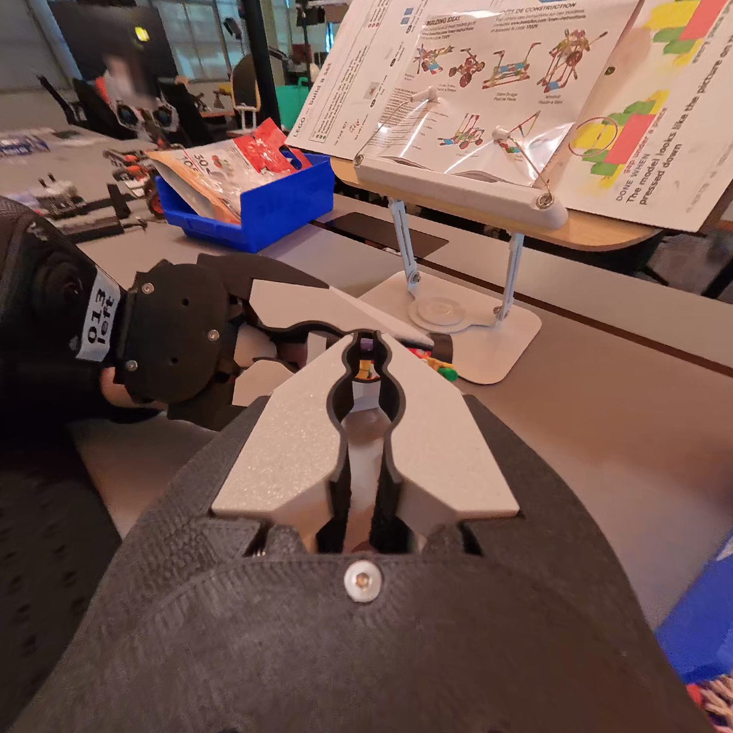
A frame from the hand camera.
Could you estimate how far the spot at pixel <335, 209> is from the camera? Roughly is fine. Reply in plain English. The depth of the spot at pixel <335, 209> is 73 cm.
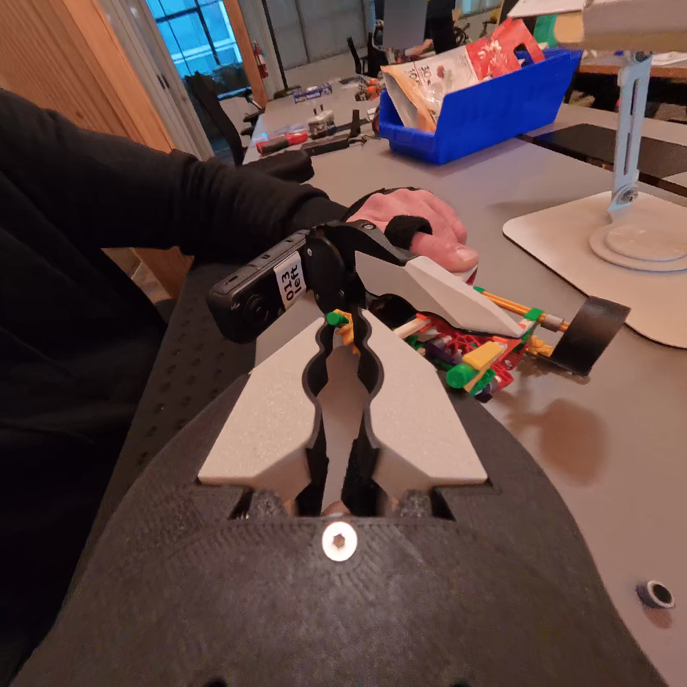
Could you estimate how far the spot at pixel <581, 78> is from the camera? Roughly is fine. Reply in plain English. The depth of the spot at pixel <581, 78> is 180 cm.
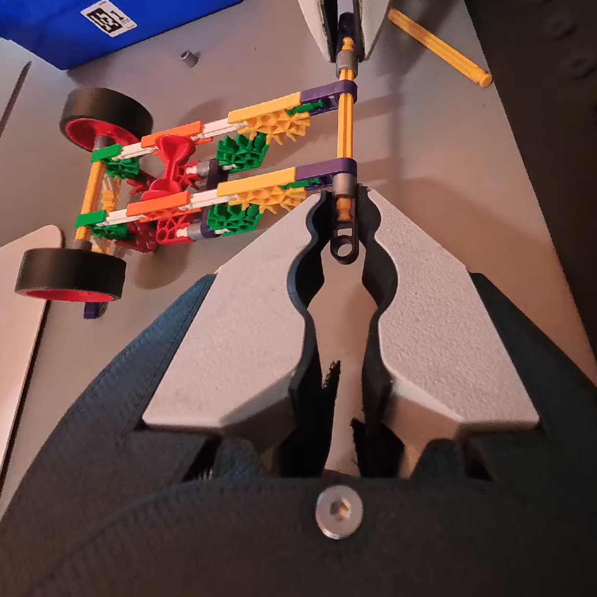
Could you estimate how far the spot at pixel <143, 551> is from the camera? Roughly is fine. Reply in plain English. The depth of the spot at pixel <143, 551> is 5 cm.
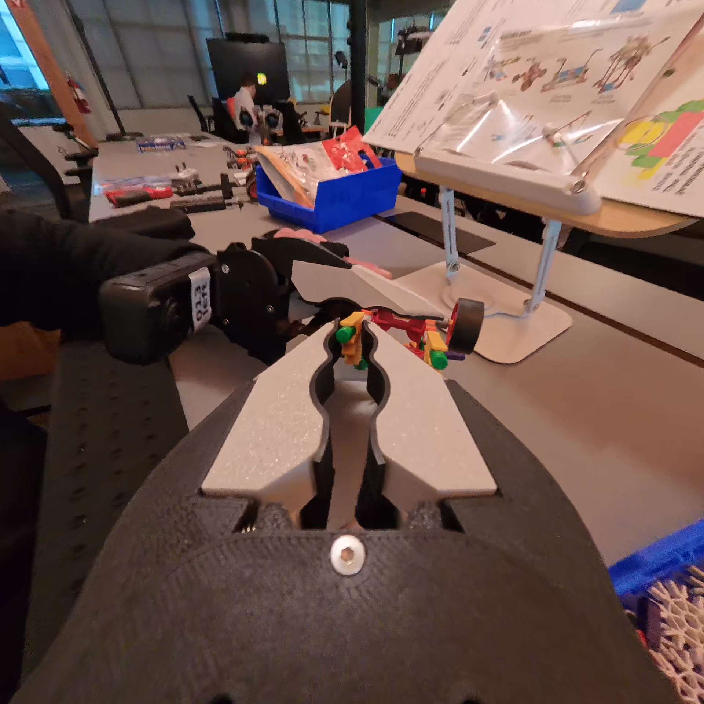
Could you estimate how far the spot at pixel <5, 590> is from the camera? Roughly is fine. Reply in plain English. The depth of the spot at pixel <5, 590> is 20 cm.
